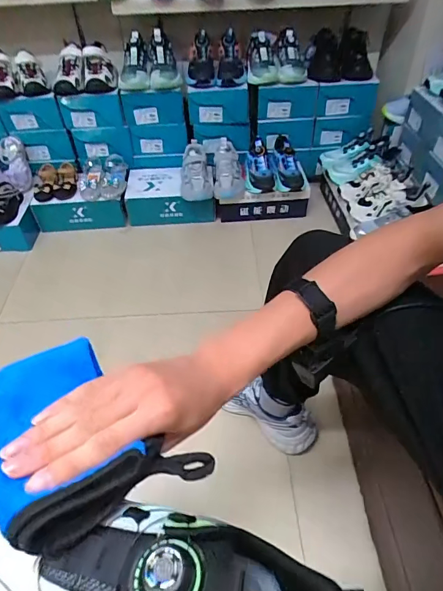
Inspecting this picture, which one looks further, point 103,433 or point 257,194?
point 257,194

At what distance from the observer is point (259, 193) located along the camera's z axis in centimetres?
138.0

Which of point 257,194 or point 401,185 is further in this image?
point 257,194

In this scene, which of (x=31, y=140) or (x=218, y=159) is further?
(x=31, y=140)

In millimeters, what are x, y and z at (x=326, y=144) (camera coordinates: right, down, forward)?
(384, -554, 1439)

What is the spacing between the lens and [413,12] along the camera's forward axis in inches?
46.52

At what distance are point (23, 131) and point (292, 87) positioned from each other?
99.2cm

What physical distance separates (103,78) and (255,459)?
135.7 cm

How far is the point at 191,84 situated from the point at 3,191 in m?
0.79

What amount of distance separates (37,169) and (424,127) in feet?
4.43

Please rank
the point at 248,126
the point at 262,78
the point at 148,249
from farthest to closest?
the point at 148,249 → the point at 248,126 → the point at 262,78

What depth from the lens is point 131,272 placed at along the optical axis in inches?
62.35

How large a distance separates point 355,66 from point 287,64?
0.858 ft

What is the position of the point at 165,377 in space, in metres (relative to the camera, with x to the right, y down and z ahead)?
(-0.042, 0.062, 0.296)

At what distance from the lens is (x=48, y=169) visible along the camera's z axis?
4.901 feet

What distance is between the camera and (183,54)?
1.50 m

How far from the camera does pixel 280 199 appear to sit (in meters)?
1.39

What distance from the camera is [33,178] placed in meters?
1.50

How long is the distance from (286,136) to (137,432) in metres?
1.41

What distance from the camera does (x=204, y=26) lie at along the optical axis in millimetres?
1440

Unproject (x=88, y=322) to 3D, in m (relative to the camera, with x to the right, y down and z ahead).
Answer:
(-0.390, 0.078, 1.151)

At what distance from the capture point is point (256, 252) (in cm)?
163.5

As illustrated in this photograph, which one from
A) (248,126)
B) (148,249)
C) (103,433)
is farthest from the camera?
(148,249)
